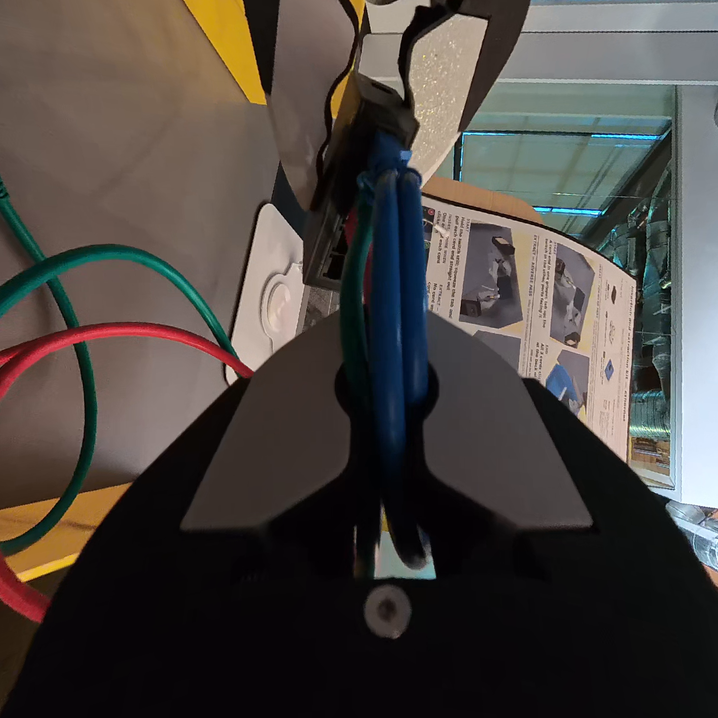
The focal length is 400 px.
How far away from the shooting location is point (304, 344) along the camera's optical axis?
10.9 cm

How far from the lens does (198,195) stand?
367 millimetres

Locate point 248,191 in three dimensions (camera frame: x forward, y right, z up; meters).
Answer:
(0.443, -0.119, 0.188)

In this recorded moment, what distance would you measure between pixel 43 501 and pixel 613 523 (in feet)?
1.028

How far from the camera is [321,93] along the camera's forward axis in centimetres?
14.9

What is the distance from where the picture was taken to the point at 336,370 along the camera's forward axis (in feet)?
0.327

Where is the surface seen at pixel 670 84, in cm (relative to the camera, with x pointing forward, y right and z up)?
(269.6, 237.8, 209.3)

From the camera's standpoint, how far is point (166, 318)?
1.167 feet

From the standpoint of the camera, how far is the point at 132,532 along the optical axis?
6.9cm

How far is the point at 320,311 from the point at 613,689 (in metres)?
0.662

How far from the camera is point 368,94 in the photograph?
5.79 inches

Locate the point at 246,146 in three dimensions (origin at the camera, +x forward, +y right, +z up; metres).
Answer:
(0.427, -0.118, 0.230)

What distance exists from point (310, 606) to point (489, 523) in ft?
0.099

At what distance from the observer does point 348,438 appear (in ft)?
0.266

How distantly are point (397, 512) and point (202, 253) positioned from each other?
0.362m

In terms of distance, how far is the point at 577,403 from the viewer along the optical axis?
0.479 meters

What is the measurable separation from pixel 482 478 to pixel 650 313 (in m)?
4.266
